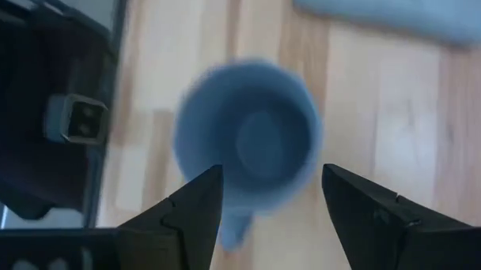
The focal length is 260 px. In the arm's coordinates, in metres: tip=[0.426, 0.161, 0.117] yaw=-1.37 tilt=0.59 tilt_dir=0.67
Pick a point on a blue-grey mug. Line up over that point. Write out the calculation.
Blue-grey mug: at (248, 128)
Spot straight below the gripper: (300, 172)
Gap right in the image ≈ -0.045 m
Gap up in the image ≈ 0.040 m
Image right, in the arm's axes = (cos(yaw), sin(yaw)) = (cos(-1.37), sin(-1.37)) = (0.199, -0.980)
Image up, in the arm's axes = (-sin(yaw), cos(yaw)) = (0.980, 0.199)
Move = gap right × image right + gap up × image up = -0.045 × (0.199, -0.980) + 0.040 × (0.980, 0.199) = (0.030, 0.052) m
Target = tip + move = (0.426, 0.161) + (0.030, 0.052) = (0.456, 0.213) m
Distance to move = √(0.030² + 0.052²) = 0.060 m
Lined up already (within 0.02 m)? 0.060 ≥ 0.02, so no
